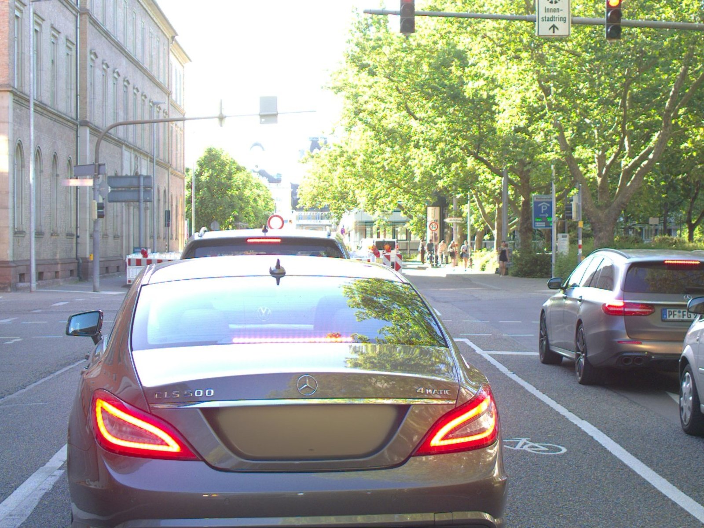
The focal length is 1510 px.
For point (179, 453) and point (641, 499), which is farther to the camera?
point (641, 499)

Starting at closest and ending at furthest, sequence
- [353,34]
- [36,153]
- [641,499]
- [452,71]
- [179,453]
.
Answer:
[179,453] < [641,499] < [36,153] < [452,71] < [353,34]

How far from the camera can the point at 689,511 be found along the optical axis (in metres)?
8.59

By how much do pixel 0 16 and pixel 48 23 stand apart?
4248 mm

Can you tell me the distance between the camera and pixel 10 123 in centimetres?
4414

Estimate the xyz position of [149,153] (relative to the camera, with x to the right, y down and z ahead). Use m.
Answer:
(-9.58, -5.20, 71.18)

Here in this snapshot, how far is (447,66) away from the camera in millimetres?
66219

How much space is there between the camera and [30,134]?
1791 inches

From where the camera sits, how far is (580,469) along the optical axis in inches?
405

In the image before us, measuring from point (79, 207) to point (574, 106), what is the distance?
59.7ft

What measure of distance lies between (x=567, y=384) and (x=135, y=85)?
5196 cm

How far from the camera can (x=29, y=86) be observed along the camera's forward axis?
151 feet

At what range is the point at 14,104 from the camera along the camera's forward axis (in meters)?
44.2

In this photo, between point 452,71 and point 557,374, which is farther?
point 452,71

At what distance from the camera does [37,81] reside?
4672cm

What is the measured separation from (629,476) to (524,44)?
39936 millimetres

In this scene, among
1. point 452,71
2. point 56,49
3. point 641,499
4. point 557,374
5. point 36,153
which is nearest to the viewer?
point 641,499

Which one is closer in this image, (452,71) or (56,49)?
(56,49)

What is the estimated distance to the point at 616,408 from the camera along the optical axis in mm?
14084

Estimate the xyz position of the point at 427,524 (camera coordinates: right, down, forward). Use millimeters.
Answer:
(288, 992, 5780)

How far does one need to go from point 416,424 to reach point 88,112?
5167 centimetres

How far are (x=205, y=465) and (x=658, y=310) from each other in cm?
1034

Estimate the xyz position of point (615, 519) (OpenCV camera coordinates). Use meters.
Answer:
(1.46, 1.40, 8.35)
